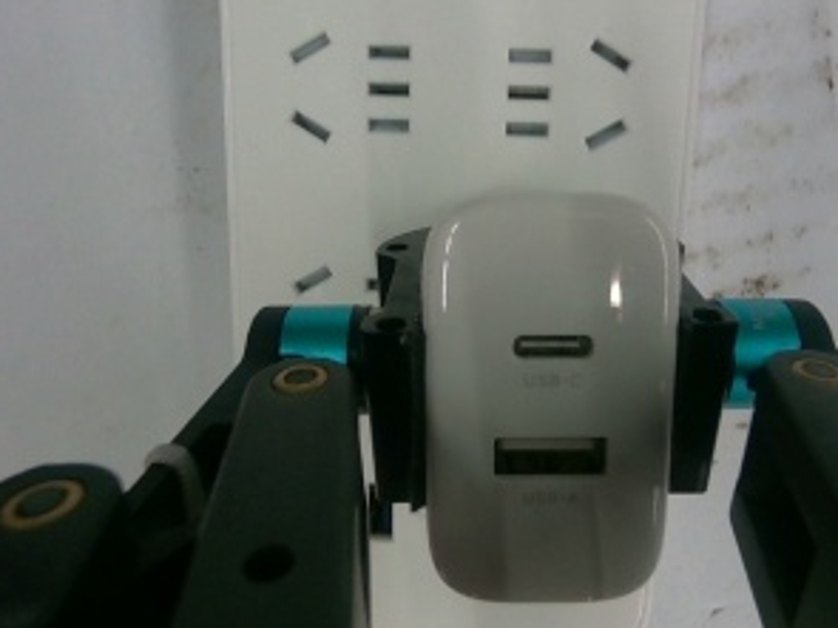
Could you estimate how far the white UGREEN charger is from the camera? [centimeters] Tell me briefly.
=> Roughly 8cm from the viewpoint.
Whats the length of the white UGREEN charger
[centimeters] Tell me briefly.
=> close to 6cm
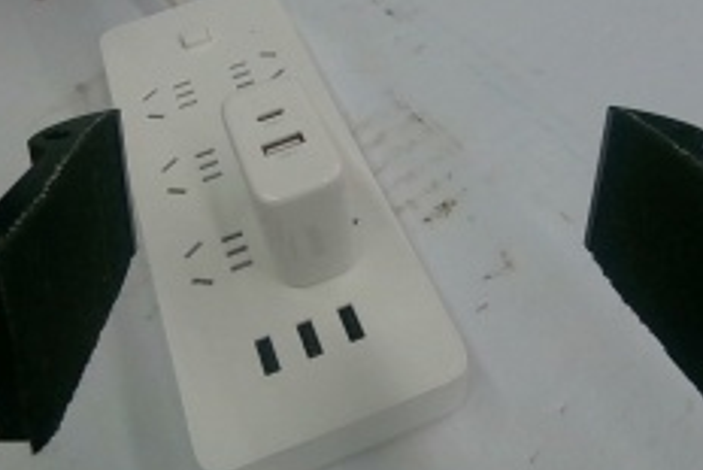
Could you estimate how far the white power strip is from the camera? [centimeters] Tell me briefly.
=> Roughly 20cm from the viewpoint.
